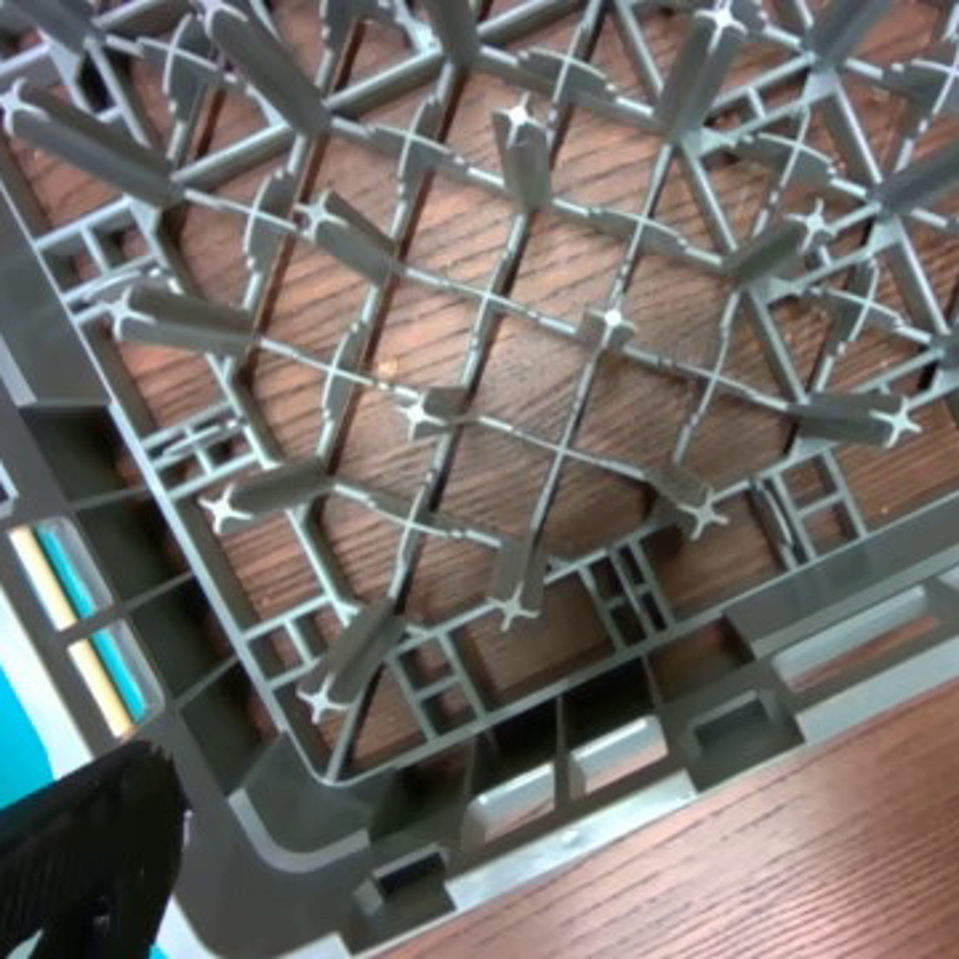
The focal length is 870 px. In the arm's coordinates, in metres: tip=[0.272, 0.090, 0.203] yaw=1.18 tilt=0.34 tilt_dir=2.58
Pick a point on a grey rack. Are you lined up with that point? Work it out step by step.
Grey rack: at (344, 851)
Spot straight below the gripper: (551, 520)
Gap right in the picture ≈ -0.059 m
Gap up in the picture ≈ -0.087 m
Picture right, in the arm's axes = (cos(yaw), sin(yaw)) = (cos(1.18), sin(1.18)) = (0.381, 0.925)
Picture up, in the arm's axes = (-sin(yaw), cos(yaw)) = (-0.925, 0.381)
Move = gap right × picture right + gap up × picture up = -0.059 × (0.381, 0.925) + (-0.087) × (-0.925, 0.381) = (0.058, -0.088) m
Target = tip + move = (0.272, 0.090) + (0.058, -0.088) = (0.330, 0.002) m
Length of the move = √(0.058² + (-0.088)²) = 0.105 m
Lined up (within 0.02 m)? 0.105 ≥ 0.02, so no
